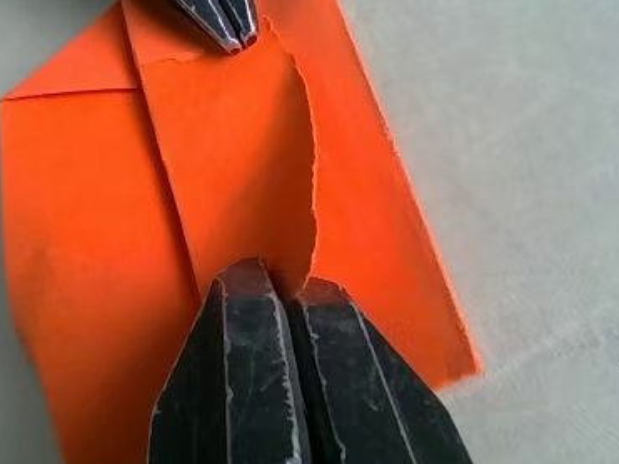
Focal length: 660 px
Tell me the distance from the viewpoint to the spot at pixel x=282, y=358. [cm] Return JSON.
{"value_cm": 7.0}

Quick one: depth of the spot at pixel x=494, y=359? [cm] Return JSON.
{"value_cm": 9.8}

Estimate the real-world distance between the spot at pixel x=508, y=154 and the spot at pixel x=494, y=359. [cm] Return JSON.
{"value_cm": 3.2}

Could you estimate how far the spot at pixel x=474, y=398 is from the camera? [cm] Return JSON.
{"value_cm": 9.7}

What depth does the camera see the spot at pixel x=516, y=393 at? [cm] Return JSON.
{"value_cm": 9.6}

Give me the range from the camera to the spot at pixel x=29, y=292. [cm] Return JSON.
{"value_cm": 11.1}

How far is the spot at pixel x=508, y=154 from where the picture was taken? [cm] Return JSON.
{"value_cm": 10.7}

